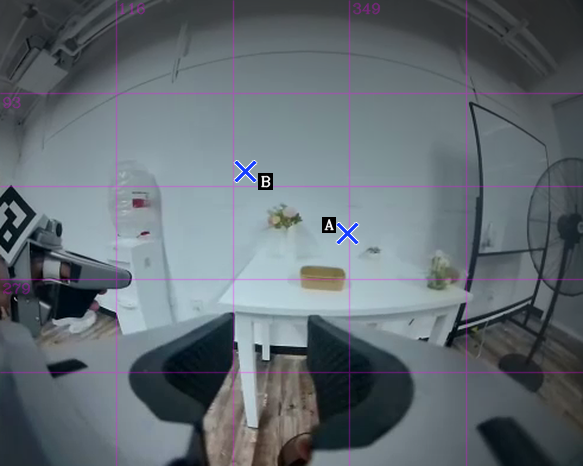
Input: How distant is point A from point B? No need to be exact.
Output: 28 inches
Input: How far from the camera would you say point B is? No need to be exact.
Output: 40 inches
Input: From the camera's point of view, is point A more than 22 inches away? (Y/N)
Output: Y
